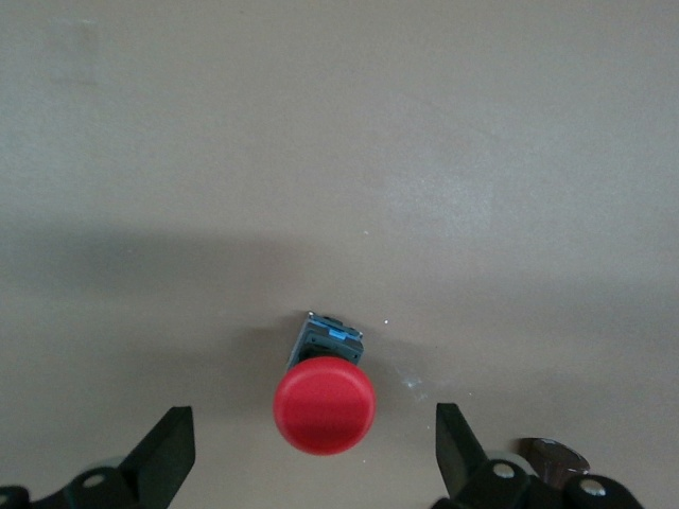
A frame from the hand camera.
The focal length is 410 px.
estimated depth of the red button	16 cm
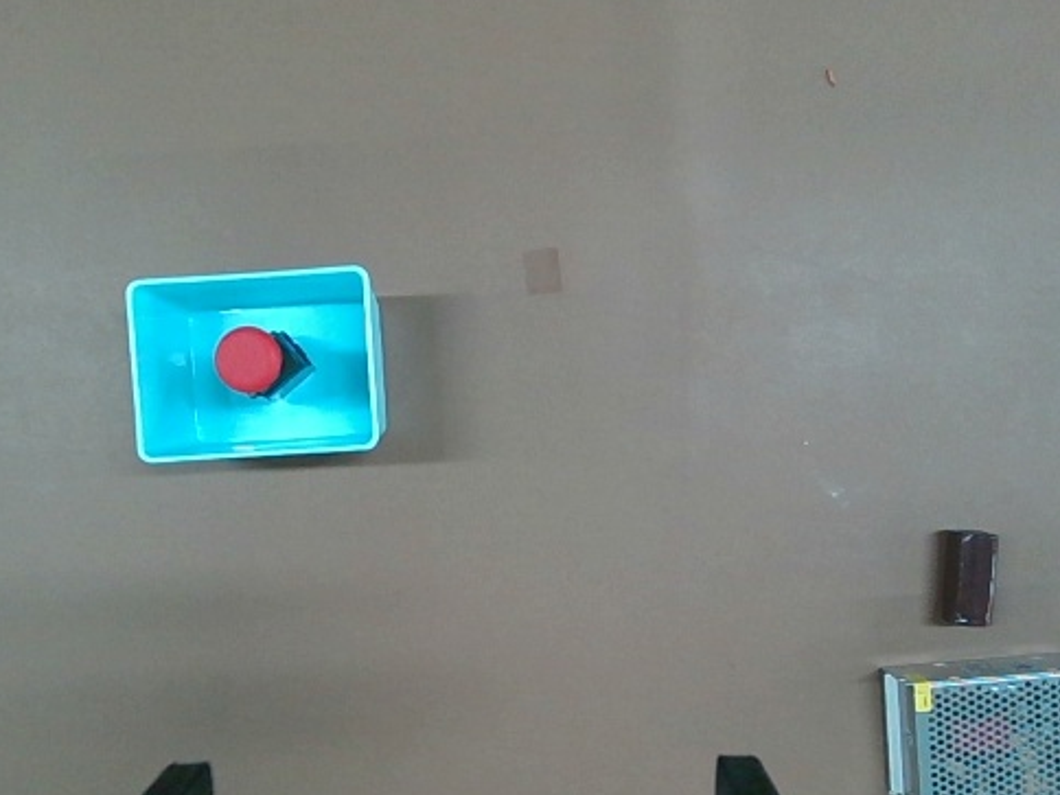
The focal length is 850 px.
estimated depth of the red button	48 cm
